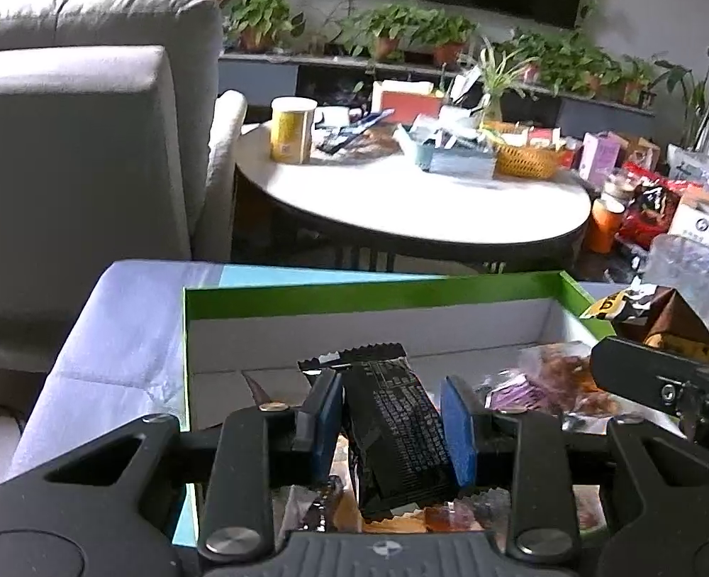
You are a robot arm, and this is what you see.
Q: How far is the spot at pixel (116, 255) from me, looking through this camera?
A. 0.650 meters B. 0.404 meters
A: A.
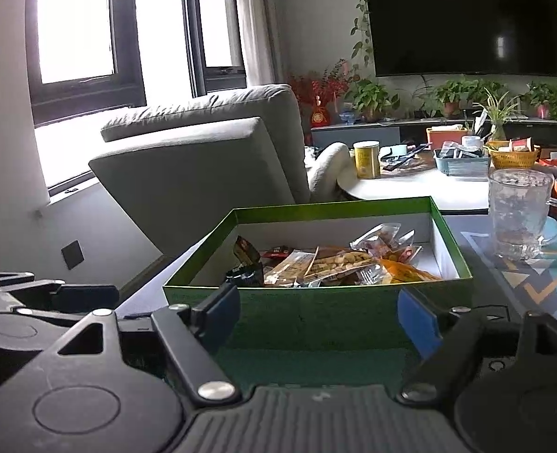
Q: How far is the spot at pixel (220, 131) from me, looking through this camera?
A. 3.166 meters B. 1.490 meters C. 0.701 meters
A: C.
